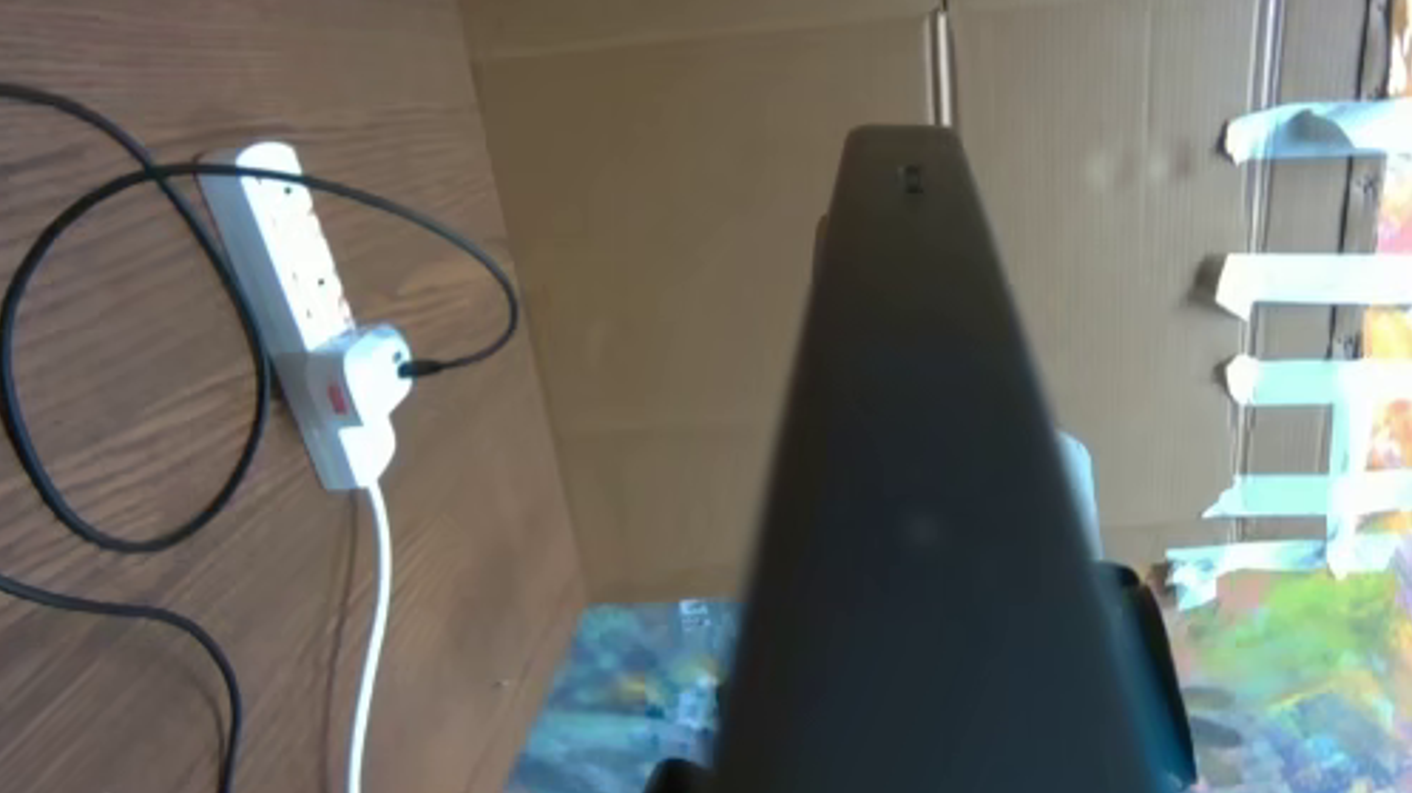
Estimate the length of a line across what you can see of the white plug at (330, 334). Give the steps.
True size ≈ 18.4 cm
Edge pixels: (265, 179), (386, 467)
Size in pixels = sqrt((386 - 265)^2 + (467 - 179)^2) = 312 px
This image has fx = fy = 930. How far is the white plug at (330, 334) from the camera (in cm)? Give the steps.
Distance from the camera = focal length * true size / size in pixels = 930 * 18.4 / 312 = 54.8 cm
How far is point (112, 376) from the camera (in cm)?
41.5
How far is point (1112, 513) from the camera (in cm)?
104.0
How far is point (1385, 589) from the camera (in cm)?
108.2
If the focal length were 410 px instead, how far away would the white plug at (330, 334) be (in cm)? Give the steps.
Distance from the camera = focal length * true size / size in pixels = 410 * 18.4 / 312 = 24.2 cm
